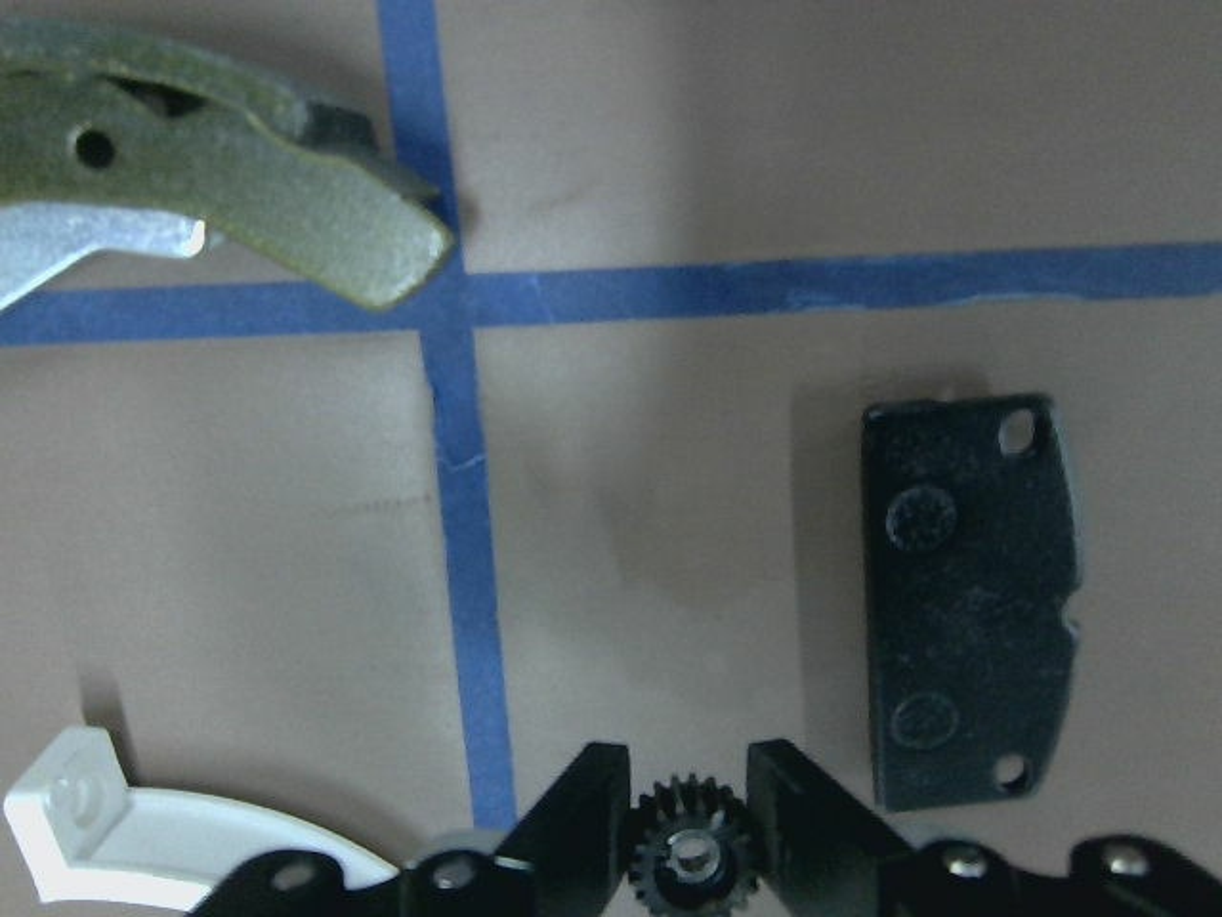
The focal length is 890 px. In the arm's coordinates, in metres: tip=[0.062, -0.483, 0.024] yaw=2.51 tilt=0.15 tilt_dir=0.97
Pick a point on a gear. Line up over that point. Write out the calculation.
Gear: pixel (694, 854)
Where the gripper would land: (673, 690)
Offset right in the image ≈ 0.000 m
Offset up in the image ≈ 0.001 m
Image right, in the arm's axes = (cos(yaw), sin(yaw)) = (cos(2.51), sin(2.51)) = (-0.807, 0.590)
Image up, in the arm's axes = (-sin(yaw), cos(yaw)) = (-0.590, -0.807)
Move = offset right × image right + offset up × image up = 0.000 × (-0.807, 0.590) + 0.001 × (-0.590, -0.807) = (-0.001, -0.001) m
Goal = tip + move = (0.062, -0.483) + (-0.001, -0.001) = (0.061, -0.484) m
Length of the move = √((-0.001)² + (-0.001)²) = 0.001 m
Lined up already (within 0.02 m)? 0.001 < 0.02, so yes
